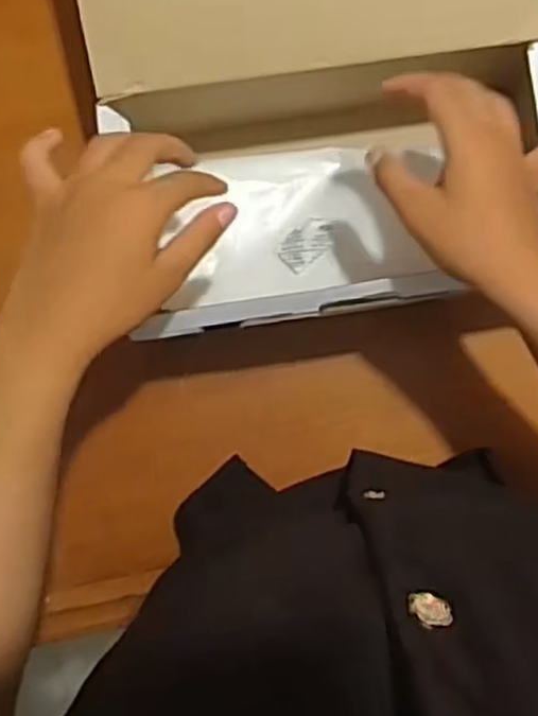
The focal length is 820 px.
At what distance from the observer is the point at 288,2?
1.571 feet

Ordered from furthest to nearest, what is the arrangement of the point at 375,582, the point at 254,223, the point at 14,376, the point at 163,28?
the point at 254,223
the point at 163,28
the point at 14,376
the point at 375,582

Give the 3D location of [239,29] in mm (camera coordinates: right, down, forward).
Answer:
(-18, -199, 483)

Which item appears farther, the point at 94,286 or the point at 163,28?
the point at 163,28

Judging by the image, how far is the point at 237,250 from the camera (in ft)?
1.79

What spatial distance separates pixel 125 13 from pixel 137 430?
0.901 feet

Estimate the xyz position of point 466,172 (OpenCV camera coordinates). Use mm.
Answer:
(100, -94, 404)

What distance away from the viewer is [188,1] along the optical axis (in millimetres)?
474

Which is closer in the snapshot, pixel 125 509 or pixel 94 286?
pixel 94 286

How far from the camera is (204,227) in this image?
42.3cm

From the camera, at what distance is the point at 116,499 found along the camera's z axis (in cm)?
58.3

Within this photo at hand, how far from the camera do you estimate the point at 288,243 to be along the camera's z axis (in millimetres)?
544

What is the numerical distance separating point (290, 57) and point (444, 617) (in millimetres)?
349

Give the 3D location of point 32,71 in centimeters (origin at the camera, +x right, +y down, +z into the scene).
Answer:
(-16.9, -20.6, 58.3)

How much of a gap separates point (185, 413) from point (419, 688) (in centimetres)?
35.8

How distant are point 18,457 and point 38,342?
54 millimetres

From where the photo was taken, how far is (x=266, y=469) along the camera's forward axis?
0.58 m

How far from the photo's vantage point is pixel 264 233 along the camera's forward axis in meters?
0.55

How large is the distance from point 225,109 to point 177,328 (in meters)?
0.19

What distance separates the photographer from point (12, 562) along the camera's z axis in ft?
1.27

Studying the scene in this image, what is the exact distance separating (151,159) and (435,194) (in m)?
0.15

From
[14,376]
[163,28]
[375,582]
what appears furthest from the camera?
[163,28]

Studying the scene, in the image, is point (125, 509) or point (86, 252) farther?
point (125, 509)
